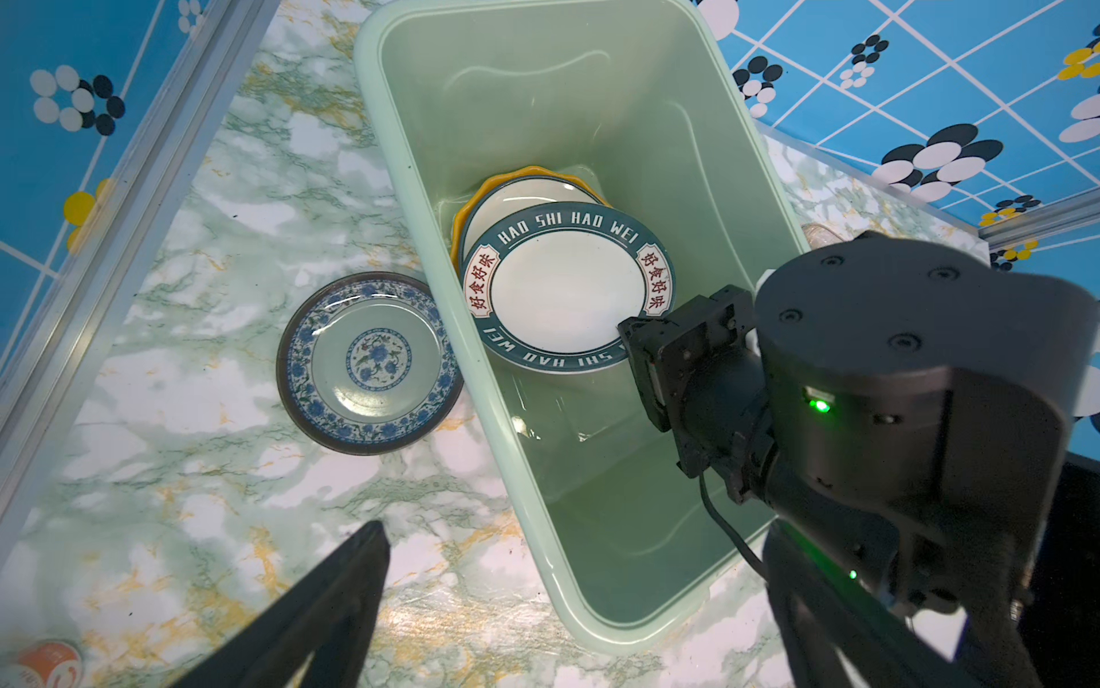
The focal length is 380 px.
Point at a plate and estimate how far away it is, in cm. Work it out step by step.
Location: (368, 376)
Opposite edges: (332, 283), (396, 449)
Span in pixels = sqrt((396 - 332)**2 + (449 - 283)**2) = 178 px
Real span ~ 15.1 cm
Distance = focal length * real span / span in pixels = 380 * 15.1 / 178 = 32.2 cm
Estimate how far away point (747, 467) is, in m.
0.168
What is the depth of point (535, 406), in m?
0.396
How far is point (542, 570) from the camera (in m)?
0.195
